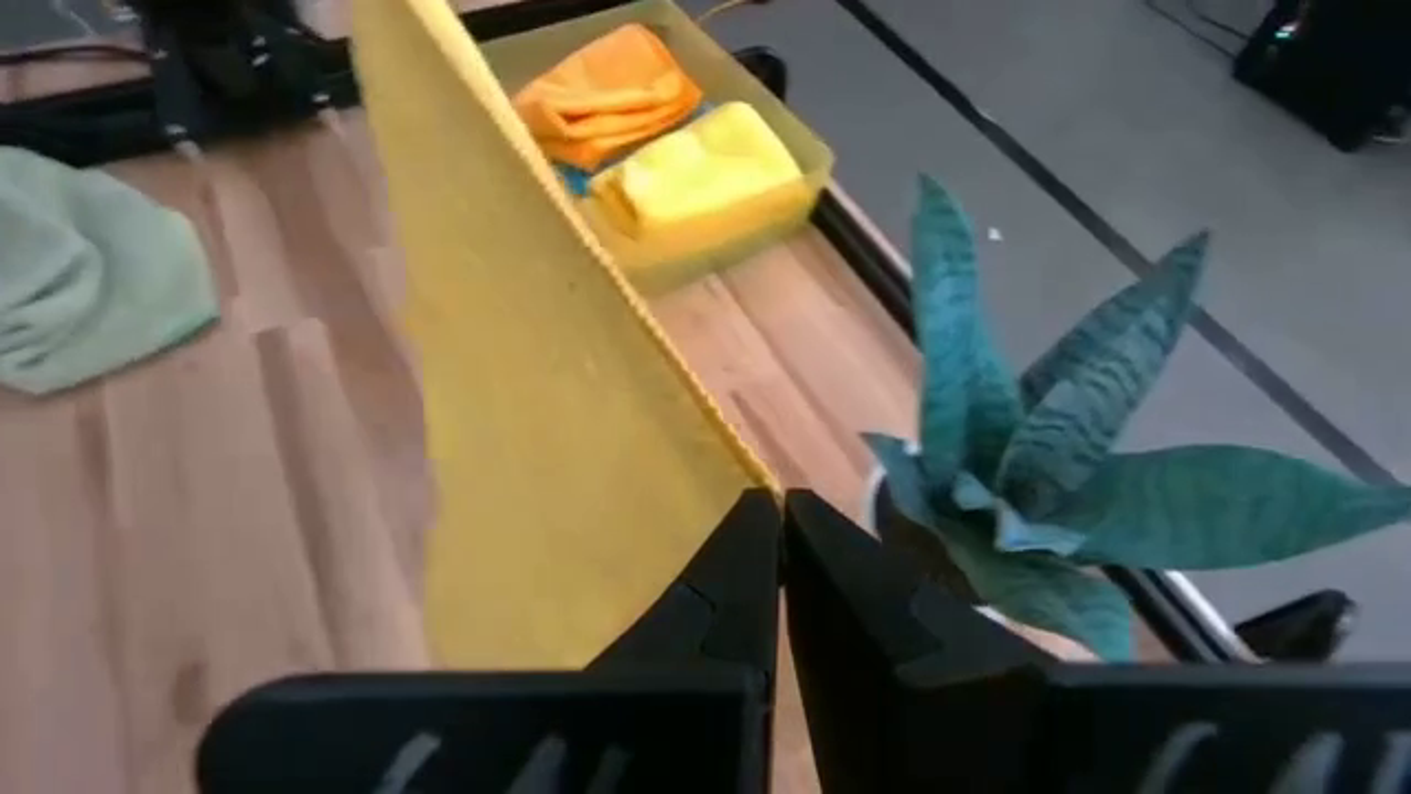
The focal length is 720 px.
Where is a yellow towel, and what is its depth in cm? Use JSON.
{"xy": [717, 164], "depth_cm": 51.5}
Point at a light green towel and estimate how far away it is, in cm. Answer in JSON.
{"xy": [104, 274], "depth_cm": 46.7}
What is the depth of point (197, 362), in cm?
45.7
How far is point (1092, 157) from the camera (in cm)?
202.1
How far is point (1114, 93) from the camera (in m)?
2.194
